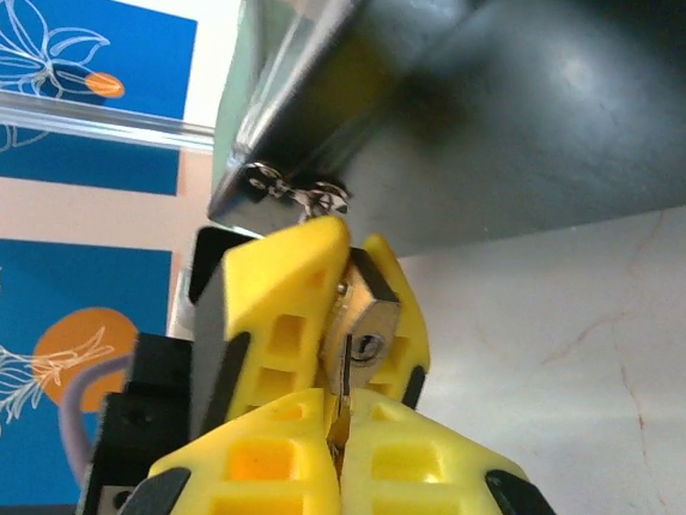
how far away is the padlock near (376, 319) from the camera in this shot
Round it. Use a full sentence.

The camera depth at the padlock near (376, 319) is 11 cm.

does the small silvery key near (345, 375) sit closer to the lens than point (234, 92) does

Yes

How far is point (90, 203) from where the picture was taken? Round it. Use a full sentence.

From the lens, point (90, 203) is about 80 cm away.

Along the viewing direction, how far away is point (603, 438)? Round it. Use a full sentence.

The estimated depth of point (603, 438) from the camera is 17 cm.

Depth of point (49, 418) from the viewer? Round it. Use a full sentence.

The depth of point (49, 418) is 68 cm.

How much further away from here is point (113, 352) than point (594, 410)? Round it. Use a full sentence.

The additional distance from the camera to point (113, 352), beyond point (594, 410), is 57 cm.

